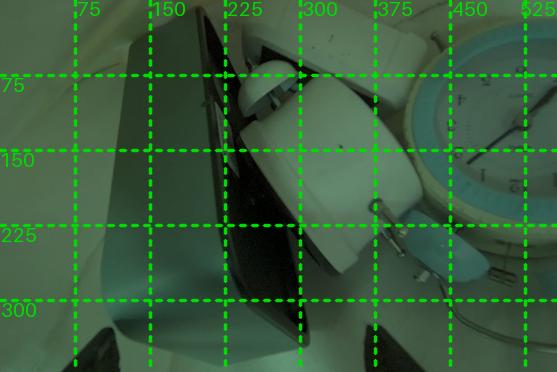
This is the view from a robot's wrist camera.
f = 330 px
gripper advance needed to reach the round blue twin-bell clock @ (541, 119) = 55 millimetres
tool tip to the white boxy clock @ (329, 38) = 126 millimetres
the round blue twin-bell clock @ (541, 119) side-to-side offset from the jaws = right by 114 millimetres
